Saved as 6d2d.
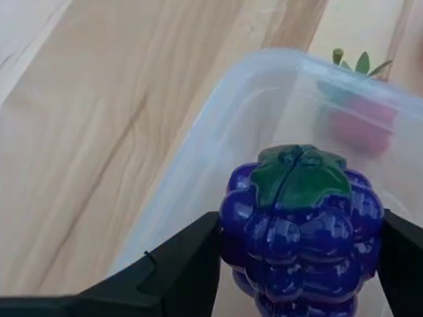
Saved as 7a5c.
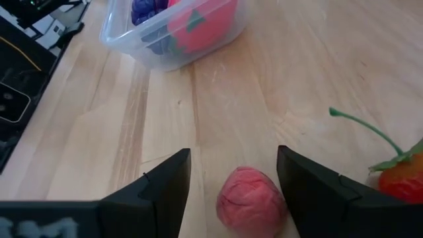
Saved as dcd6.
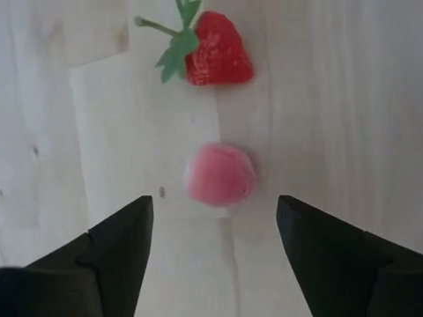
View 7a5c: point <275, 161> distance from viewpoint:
12.5 centimetres
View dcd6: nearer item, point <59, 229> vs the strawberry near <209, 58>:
the strawberry near <209, 58>
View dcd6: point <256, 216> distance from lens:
14.5 centimetres
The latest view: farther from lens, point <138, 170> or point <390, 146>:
point <138, 170>
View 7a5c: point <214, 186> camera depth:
13.3 centimetres
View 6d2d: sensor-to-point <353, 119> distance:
15.4 centimetres
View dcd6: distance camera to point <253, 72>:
13.9 centimetres
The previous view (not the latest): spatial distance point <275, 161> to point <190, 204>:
5.8 centimetres
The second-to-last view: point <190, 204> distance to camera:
13.3 centimetres
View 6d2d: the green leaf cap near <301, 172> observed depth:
9.2 centimetres
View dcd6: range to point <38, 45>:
18.4 centimetres
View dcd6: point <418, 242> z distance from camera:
12.5 centimetres
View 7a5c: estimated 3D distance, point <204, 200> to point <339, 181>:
8.3 centimetres
